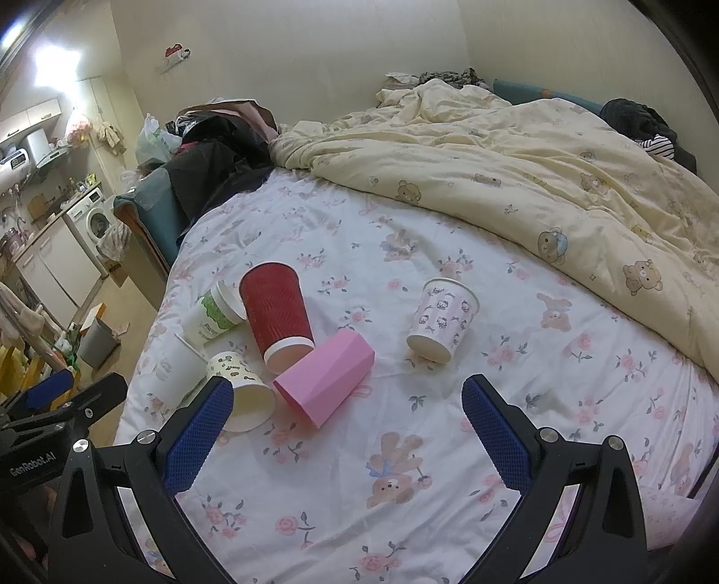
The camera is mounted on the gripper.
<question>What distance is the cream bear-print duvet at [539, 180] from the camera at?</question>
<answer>40.5 cm</answer>
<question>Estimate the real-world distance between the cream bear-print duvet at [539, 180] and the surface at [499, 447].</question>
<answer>53.9 cm</answer>
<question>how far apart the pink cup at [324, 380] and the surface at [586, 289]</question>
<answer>36.4 cm</answer>
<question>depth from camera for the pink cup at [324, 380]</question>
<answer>24.4 cm</answer>
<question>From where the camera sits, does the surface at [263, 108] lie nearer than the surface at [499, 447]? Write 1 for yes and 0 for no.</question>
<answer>0</answer>
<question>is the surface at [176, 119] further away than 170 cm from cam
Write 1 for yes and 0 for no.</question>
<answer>0</answer>
